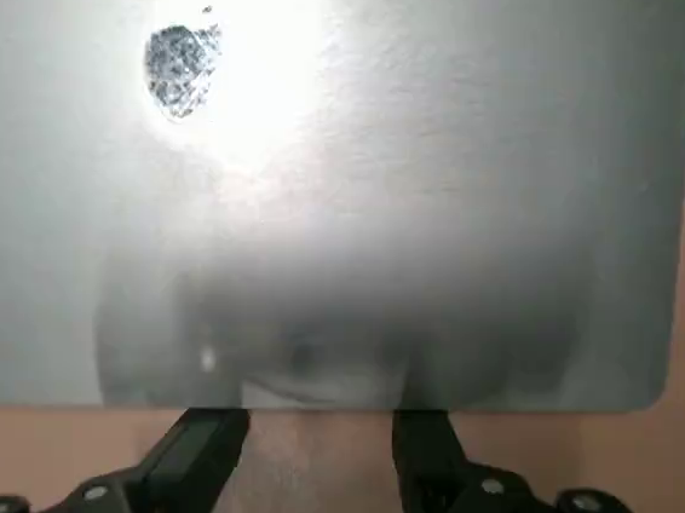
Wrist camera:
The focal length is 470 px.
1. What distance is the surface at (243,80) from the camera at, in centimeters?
14.2 cm
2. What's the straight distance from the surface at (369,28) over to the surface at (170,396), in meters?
0.132 m
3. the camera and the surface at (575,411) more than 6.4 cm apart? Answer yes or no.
yes
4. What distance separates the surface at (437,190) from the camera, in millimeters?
145 mm
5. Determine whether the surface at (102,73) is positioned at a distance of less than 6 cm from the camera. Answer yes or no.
no
